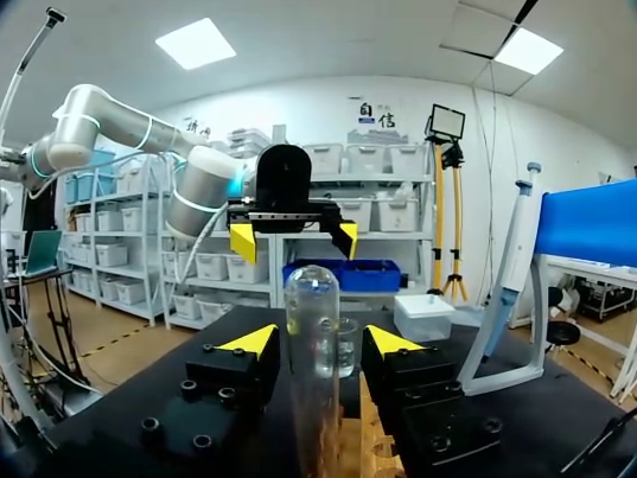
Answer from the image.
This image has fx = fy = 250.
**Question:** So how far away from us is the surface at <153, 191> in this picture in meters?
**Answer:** 2.1

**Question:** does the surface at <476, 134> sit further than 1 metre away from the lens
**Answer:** Yes.

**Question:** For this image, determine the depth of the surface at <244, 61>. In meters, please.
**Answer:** 2.0

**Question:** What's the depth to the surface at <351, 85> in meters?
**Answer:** 2.3

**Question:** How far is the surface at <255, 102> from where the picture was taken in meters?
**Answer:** 2.4

